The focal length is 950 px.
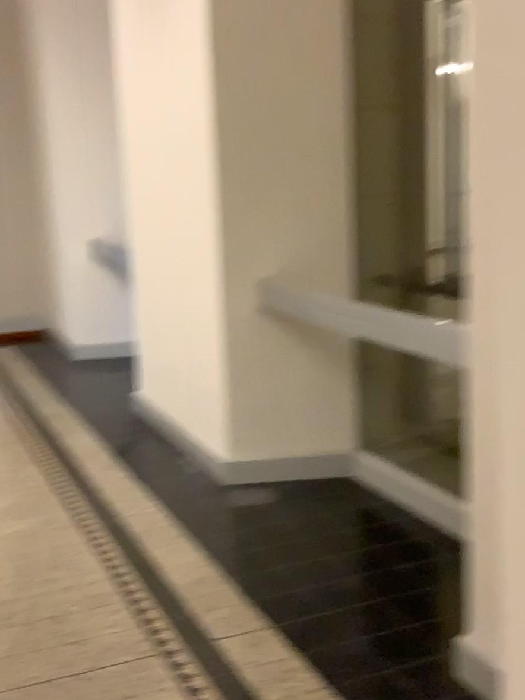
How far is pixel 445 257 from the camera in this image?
161 inches

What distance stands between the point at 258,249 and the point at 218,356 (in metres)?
0.53

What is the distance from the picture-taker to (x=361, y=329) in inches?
135

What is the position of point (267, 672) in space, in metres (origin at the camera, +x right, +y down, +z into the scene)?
(0.01, 0.94, 2.79)

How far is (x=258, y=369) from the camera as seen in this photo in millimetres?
4428

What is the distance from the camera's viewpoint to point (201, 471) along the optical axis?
4619 mm

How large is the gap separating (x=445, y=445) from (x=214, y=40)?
2109mm

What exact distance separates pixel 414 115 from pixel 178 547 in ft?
7.15

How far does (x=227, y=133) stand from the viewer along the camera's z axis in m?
4.20

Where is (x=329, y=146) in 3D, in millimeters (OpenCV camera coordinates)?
(301, -907, 4264)

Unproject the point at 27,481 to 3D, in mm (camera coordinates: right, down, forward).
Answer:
(-1132, 630, 4551)

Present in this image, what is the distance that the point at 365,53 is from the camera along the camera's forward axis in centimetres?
422

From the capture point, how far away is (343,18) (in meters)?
4.16

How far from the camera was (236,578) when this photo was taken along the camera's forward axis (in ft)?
11.3

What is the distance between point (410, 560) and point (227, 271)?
156 centimetres

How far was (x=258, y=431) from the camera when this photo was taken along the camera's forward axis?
4.51m
